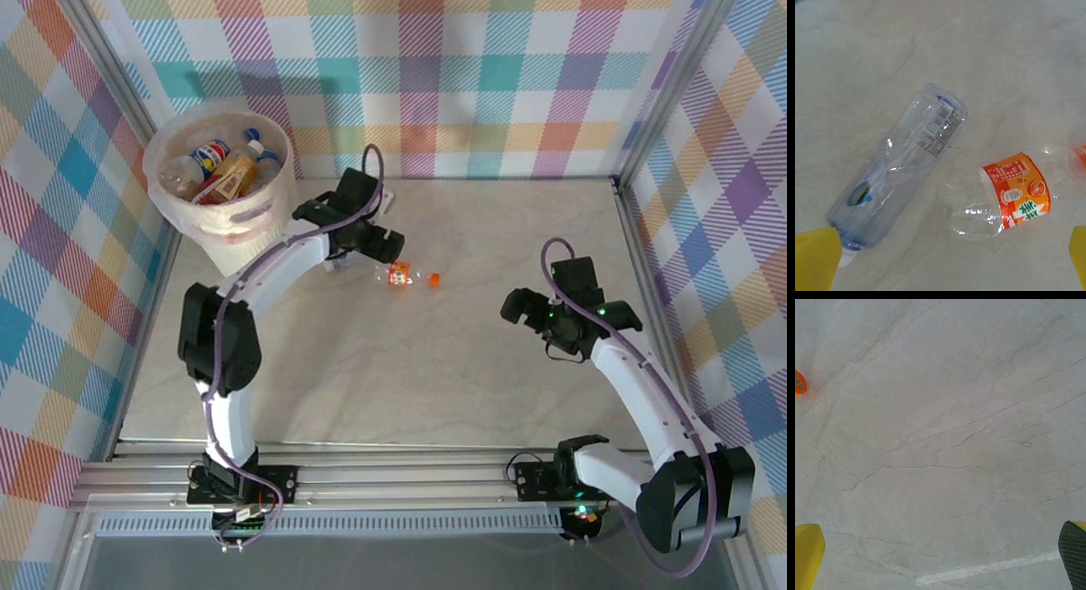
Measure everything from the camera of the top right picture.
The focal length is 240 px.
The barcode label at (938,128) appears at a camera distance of 20.9 centimetres.
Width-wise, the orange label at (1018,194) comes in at 4.0 centimetres.
